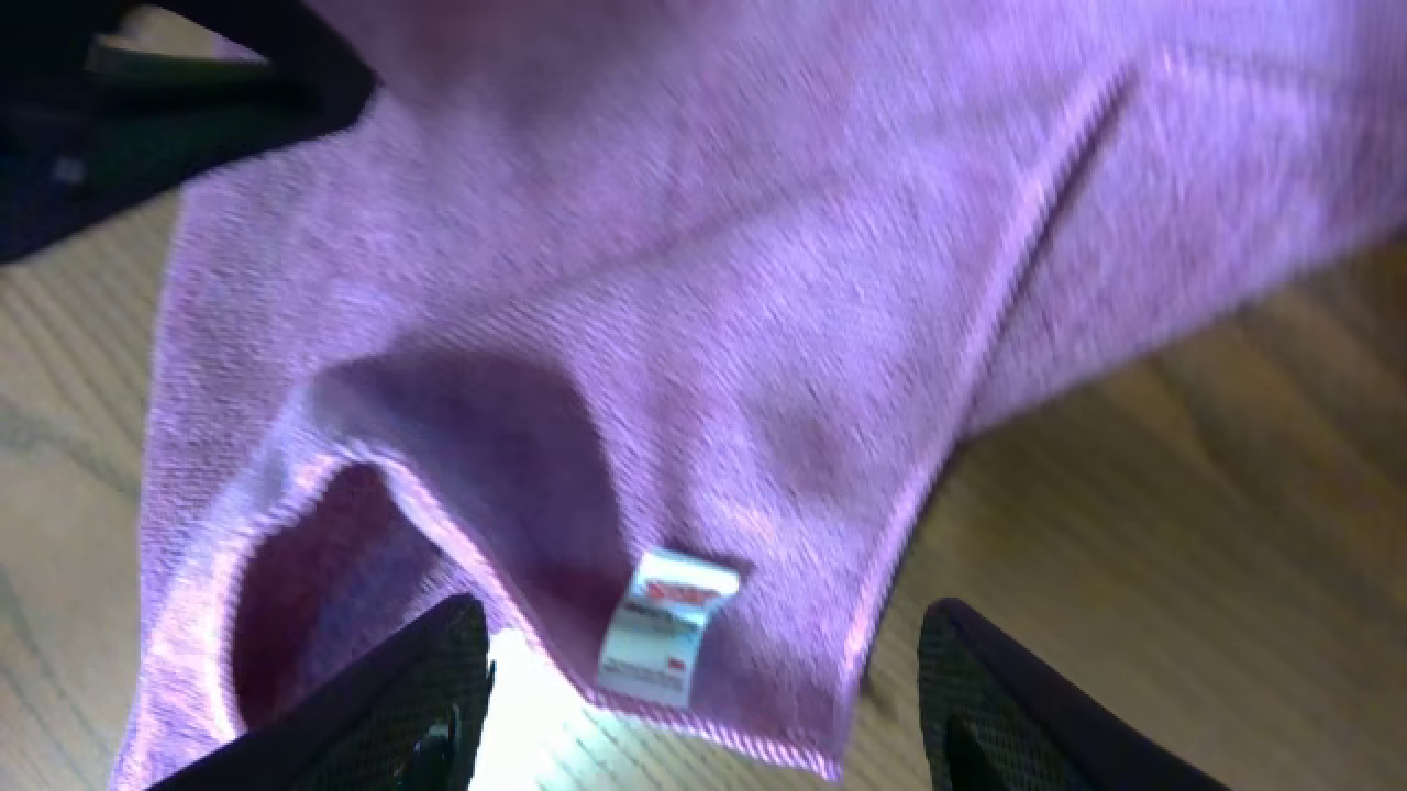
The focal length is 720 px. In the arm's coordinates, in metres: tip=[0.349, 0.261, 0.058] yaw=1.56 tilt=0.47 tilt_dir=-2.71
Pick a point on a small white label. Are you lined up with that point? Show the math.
Small white label: pixel (682, 589)
Going straight down, the gripper lands at: (759, 547)
Error right in the picture ~ -0.017 m
Error up in the picture ~ -0.010 m
Picture right, in the arm's axes = (cos(yaw), sin(yaw)) = (cos(1.56), sin(1.56)) = (0.011, 1.000)
Picture up, in the arm's axes = (-sin(yaw), cos(yaw)) = (-1.000, 0.011)
Move = error right * picture right + error up * picture up = -0.017 * (0.011, 1.000) + (-0.010) * (-1.000, 0.011) = (0.010, -0.017) m
New position = tip + move = (0.349, 0.261) + (0.010, -0.017) = (0.359, 0.244) m
Distance to move = sqrt(0.010**2 + (-0.017)**2) = 0.01972 m
Lined up (within 0.02 m)? 0.01972 < 0.02, so yes
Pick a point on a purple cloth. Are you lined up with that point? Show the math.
Purple cloth: pixel (700, 244)
Going straight down, the gripper lands at: (759, 547)
Error right in the picture ~ -0.013 m
Error up in the picture ~ 0.067 m
Picture right, in the arm's axes = (cos(yaw), sin(yaw)) = (cos(1.56), sin(1.56)) = (0.011, 1.000)
Picture up, in the arm's axes = (-sin(yaw), cos(yaw)) = (-1.000, 0.011)
Move = error right * picture right + error up * picture up = -0.013 * (0.011, 1.000) + 0.067 * (-1.000, 0.011) = (-0.067, -0.012) m
New position = tip + move = (0.349, 0.261) + (-0.067, -0.012) = (0.282, 0.249) m
Distance to move = sqrt((-0.067)**2 + (-0.012)**2) = 0.068 m
Lined up (within 0.02 m)? 0.068 >= 0.02, so no
